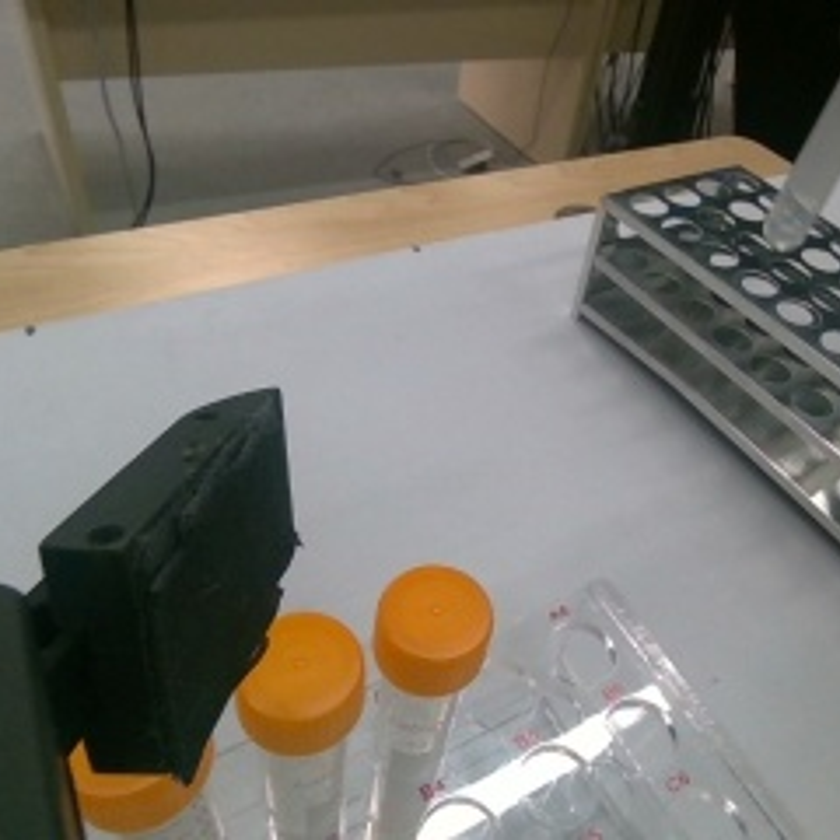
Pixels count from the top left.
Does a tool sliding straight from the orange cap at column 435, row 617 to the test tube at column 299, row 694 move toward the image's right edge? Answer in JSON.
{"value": "no"}
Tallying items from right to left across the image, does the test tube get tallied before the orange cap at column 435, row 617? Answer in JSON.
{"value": "no"}
